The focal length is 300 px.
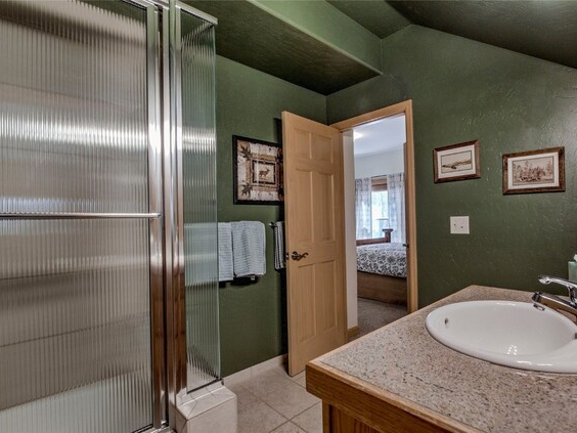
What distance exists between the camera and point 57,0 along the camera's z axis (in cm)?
120

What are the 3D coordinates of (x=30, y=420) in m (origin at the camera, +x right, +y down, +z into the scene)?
(-0.95, 0.75, 1.13)

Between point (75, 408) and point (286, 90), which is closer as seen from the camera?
point (75, 408)

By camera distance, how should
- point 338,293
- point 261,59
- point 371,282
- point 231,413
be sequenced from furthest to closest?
point 371,282 → point 338,293 → point 261,59 → point 231,413

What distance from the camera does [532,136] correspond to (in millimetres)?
1734

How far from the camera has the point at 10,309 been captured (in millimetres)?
1113

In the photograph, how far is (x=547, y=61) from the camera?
5.44 ft

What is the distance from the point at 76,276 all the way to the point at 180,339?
1.76 ft

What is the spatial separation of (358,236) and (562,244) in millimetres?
5478

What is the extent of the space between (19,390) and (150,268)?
1.94 ft

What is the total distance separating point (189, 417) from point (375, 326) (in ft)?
7.95

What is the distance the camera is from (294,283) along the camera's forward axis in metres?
2.32

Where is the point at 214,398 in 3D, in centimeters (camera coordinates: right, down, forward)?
(-36, 89, 147)

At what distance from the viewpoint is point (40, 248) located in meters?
1.16

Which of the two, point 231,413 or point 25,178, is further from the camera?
point 231,413

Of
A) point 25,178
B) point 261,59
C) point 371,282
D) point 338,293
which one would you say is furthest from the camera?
point 371,282

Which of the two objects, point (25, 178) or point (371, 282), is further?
point (371, 282)

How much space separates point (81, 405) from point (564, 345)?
1.71m

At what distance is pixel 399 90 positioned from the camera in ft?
7.76

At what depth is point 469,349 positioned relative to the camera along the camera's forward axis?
2.43ft

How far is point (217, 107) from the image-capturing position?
85.4 inches

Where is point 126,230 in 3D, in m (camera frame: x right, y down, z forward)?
(-0.72, 0.06, 1.35)

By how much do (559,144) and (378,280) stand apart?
9.31 feet
